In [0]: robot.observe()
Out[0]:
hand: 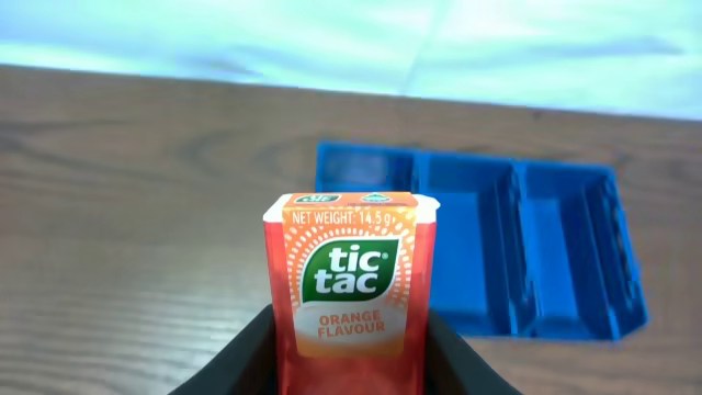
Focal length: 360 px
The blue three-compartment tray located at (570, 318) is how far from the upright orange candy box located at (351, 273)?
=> 394 millimetres
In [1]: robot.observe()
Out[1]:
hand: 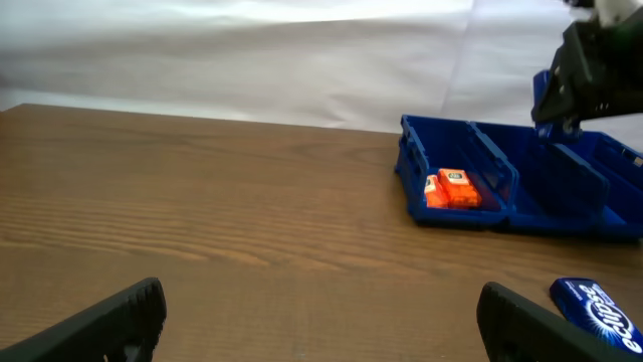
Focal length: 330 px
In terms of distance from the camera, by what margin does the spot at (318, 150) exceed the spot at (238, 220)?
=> 162 millimetres
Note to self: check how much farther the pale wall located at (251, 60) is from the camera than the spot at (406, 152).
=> 118 millimetres
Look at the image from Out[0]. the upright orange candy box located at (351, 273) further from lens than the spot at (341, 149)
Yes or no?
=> No
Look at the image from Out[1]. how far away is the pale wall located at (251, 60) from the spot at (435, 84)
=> 323 millimetres
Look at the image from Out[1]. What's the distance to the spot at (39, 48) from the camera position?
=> 578 millimetres
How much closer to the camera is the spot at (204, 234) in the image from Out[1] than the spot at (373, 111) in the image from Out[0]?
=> 93 millimetres
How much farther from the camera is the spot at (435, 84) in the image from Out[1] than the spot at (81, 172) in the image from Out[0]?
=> 181 millimetres
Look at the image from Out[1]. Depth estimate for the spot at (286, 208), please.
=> 405 millimetres
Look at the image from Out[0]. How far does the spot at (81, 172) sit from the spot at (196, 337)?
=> 222 millimetres
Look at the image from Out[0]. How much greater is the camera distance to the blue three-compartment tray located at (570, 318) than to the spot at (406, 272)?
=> 294 millimetres
